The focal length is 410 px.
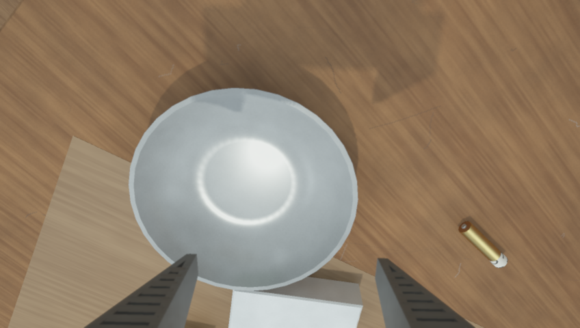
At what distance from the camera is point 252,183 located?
0.914ft

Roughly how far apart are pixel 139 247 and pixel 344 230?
15.7 centimetres

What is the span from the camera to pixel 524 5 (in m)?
0.23

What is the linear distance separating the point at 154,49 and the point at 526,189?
0.866 feet

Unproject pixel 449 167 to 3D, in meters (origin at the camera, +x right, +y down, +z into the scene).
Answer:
(0.108, 0.002, 0.275)

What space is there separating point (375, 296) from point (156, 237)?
0.17 meters

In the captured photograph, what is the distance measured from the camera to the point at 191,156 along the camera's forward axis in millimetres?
269

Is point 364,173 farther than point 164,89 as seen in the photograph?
Yes

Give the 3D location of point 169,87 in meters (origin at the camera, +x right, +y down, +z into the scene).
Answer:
(-0.076, -0.048, 0.257)

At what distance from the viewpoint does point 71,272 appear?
1.043 feet

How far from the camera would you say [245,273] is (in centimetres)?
28.6

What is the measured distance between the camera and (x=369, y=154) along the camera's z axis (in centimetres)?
27.3

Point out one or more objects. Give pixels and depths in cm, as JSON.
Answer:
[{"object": "block", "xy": [298, 305], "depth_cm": 29.3}, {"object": "bowl", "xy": [243, 188], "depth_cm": 28.0}, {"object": "battery", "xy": [483, 244], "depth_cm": 28.7}]

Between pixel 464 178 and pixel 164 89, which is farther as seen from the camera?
pixel 464 178

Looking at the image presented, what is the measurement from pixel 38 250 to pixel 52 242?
1.5 cm

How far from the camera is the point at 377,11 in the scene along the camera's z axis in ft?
0.78

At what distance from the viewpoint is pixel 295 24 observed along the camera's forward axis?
0.788 ft

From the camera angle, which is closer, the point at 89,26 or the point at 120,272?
the point at 89,26
